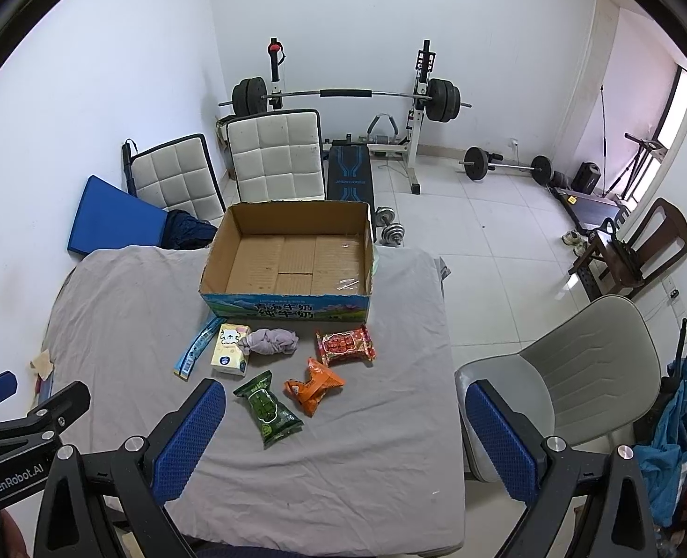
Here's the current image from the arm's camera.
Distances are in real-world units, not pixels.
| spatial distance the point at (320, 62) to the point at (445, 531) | 2.27 m |
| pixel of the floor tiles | (563, 290) |
